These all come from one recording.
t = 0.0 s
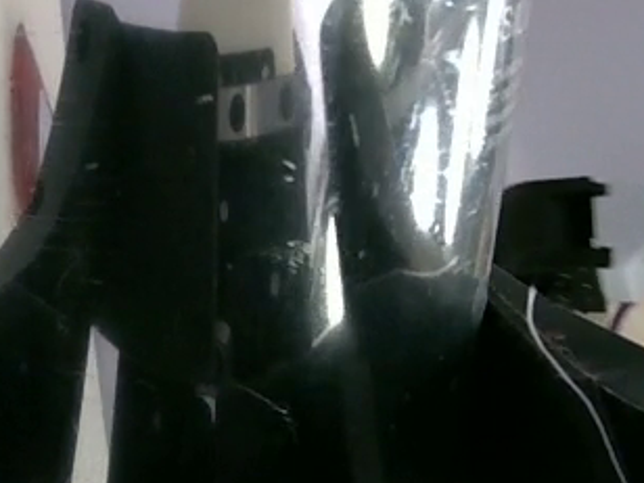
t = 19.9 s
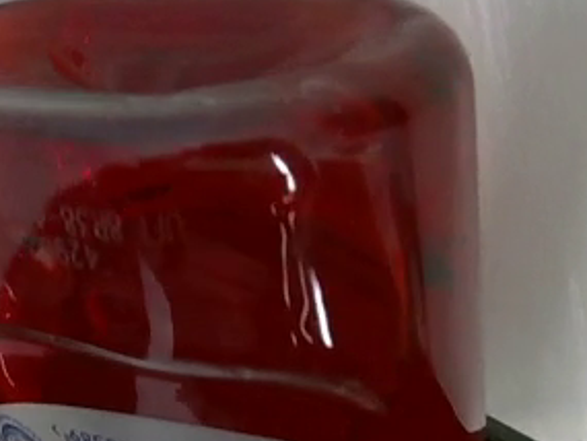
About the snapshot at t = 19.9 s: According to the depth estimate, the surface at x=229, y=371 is 89 mm from the camera.
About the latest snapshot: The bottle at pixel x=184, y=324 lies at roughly 87 mm from the camera.
